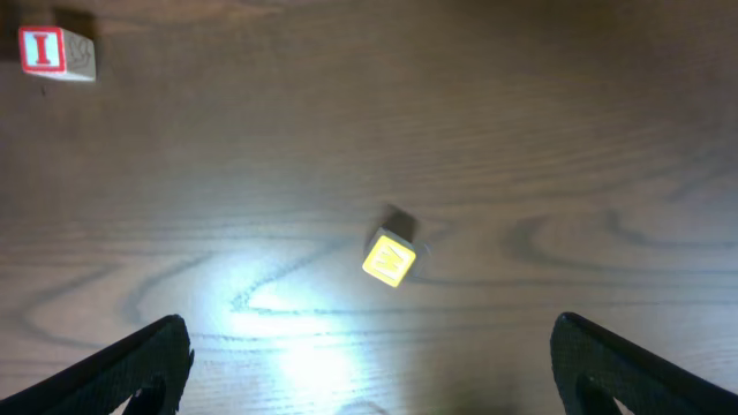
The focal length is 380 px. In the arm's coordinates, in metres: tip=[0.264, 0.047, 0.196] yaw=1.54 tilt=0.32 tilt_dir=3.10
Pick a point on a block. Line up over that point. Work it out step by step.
Block: at (58, 52)
Going straight down, the gripper lands at: (365, 221)
Error right in the image ≈ -0.212 m
Error up in the image ≈ 0.120 m
Image right, in the arm's axes = (cos(yaw), sin(yaw)) = (cos(1.54), sin(1.54)) = (0.031, 1.000)
Image up, in the arm's axes = (-sin(yaw), cos(yaw)) = (-1.000, 0.031)
Move = error right * image right + error up * image up = -0.212 * (0.031, 1.000) + 0.120 * (-1.000, 0.031) = (-0.127, -0.208) m
Target = tip + move = (0.264, 0.047) + (-0.127, -0.208) = (0.137, -0.161) m
Length of the move = sqrt((-0.127)^2 + (-0.208)^2) = 0.244 m
Lined up before the move (within 0.02 m)? 0.244 >= 0.02, so no
